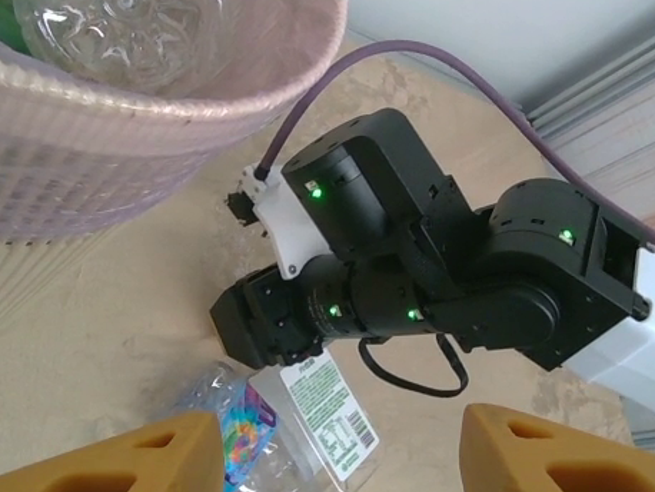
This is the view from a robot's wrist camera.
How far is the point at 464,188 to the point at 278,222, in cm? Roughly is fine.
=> 44 cm
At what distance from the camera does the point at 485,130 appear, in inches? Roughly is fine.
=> 33 in
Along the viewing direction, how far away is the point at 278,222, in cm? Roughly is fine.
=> 36 cm
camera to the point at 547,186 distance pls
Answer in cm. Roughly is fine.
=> 28 cm
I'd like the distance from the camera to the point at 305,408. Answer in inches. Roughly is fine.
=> 16 in
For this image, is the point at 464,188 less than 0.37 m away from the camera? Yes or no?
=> No
